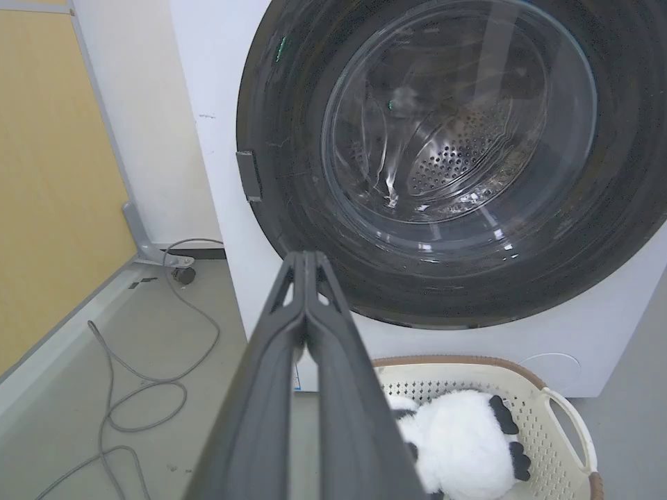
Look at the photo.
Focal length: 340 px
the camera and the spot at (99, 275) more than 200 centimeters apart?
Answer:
No.
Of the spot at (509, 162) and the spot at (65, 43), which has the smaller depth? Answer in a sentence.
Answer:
Comparing how far the spot at (509, 162) and the spot at (65, 43) are from the camera, the nearer is the spot at (509, 162).
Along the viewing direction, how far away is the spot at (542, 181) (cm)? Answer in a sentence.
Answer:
The distance from the camera to the spot at (542, 181) is 43.8 centimeters.
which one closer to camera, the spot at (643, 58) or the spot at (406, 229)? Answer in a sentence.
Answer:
Comparing how far the spot at (643, 58) and the spot at (406, 229) are from the camera, the nearer is the spot at (643, 58).
